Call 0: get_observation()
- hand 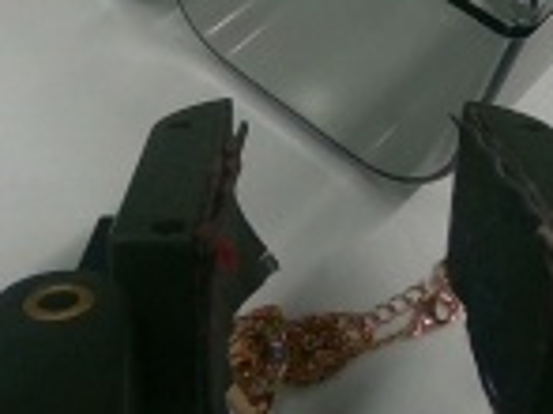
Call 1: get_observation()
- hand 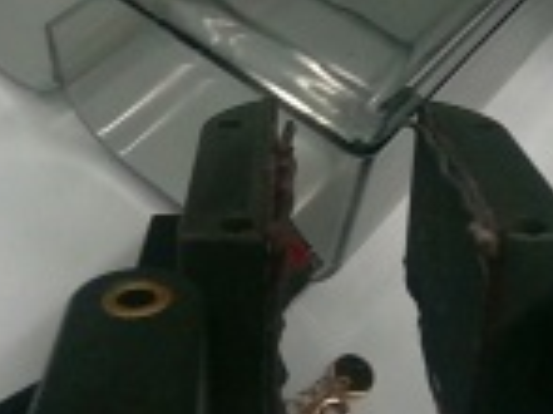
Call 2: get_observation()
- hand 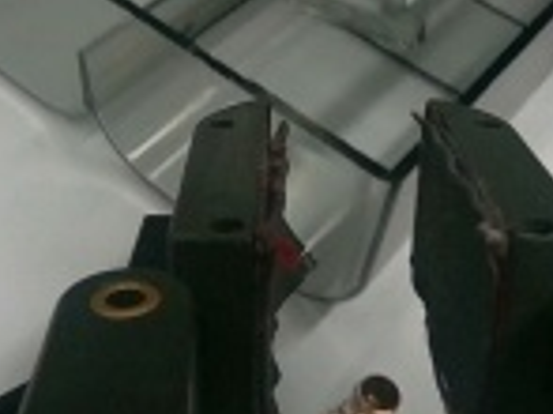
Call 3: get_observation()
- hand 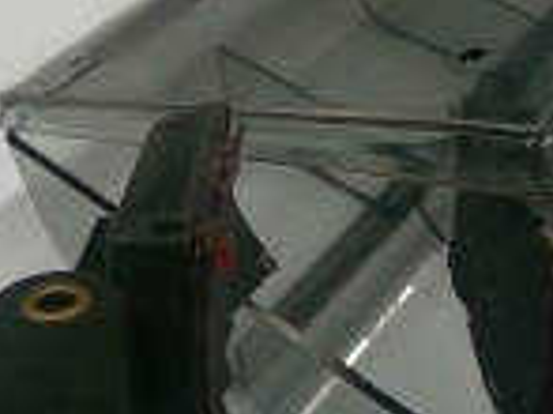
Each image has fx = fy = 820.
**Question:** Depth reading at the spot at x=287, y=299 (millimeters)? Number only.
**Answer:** 187

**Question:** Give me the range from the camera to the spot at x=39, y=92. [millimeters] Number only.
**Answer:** 169

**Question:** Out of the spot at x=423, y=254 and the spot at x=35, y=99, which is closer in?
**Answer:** spot at x=35, y=99

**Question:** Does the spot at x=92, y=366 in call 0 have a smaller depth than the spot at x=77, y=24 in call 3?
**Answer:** yes

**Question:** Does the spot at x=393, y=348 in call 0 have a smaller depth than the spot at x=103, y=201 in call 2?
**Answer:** yes

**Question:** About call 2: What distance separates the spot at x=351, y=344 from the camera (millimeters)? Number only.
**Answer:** 140

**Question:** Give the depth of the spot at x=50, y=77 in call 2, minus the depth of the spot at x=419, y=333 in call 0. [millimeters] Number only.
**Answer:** 27

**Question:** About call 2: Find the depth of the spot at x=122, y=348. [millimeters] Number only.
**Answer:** 65

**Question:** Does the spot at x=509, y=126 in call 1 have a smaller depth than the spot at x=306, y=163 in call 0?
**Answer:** no

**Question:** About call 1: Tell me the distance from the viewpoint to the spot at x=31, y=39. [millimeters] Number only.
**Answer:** 141

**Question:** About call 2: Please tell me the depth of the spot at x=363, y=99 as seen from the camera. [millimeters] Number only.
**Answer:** 169

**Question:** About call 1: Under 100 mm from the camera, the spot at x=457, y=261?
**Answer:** yes

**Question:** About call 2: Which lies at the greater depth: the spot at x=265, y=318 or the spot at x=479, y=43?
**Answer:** spot at x=479, y=43

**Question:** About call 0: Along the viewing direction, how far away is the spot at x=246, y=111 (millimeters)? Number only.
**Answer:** 144

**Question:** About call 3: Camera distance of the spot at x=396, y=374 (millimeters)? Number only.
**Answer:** 175

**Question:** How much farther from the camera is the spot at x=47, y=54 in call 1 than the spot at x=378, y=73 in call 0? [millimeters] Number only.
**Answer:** 20

